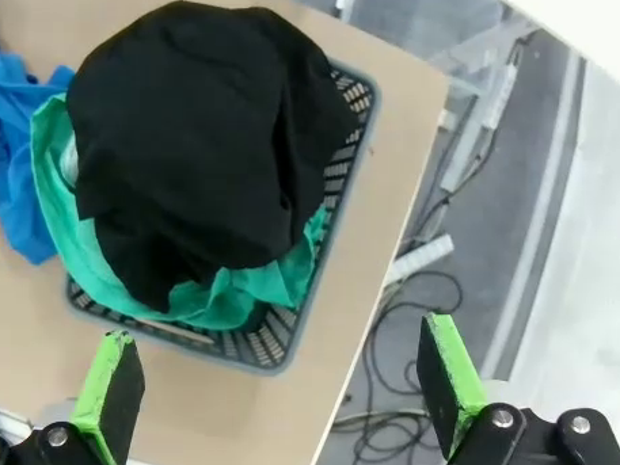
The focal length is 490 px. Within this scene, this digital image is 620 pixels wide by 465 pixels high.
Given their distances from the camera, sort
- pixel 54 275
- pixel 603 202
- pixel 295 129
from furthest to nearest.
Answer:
1. pixel 603 202
2. pixel 54 275
3. pixel 295 129

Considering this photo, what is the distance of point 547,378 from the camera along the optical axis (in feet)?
4.79

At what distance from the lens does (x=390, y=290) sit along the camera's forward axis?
160.8 centimetres

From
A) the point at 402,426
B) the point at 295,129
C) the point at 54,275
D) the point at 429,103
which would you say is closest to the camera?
the point at 295,129

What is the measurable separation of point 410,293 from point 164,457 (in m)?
1.20

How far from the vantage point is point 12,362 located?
1.629 ft

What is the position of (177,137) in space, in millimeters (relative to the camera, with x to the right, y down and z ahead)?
(-87, -62, 311)

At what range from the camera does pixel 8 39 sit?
478mm

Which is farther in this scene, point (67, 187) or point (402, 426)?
point (402, 426)

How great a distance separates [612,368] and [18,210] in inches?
58.19

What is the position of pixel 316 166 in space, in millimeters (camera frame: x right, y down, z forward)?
(6, -60, 443)

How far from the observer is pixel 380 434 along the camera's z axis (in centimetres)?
160.9

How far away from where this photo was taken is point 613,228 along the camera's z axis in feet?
4.57

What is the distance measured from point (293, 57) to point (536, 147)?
5.161ft

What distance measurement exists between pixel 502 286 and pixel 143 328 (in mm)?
1555

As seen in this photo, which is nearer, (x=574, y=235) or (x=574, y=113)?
(x=574, y=235)

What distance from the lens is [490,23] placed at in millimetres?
1558

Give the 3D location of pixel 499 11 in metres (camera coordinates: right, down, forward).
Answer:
(0.682, -0.784, 1.552)

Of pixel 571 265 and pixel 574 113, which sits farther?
pixel 574 113

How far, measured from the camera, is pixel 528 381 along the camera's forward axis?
1539 mm

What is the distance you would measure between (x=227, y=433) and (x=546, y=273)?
1.46 meters

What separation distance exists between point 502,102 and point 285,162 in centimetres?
152.0

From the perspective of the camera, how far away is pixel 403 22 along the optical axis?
1.50 m
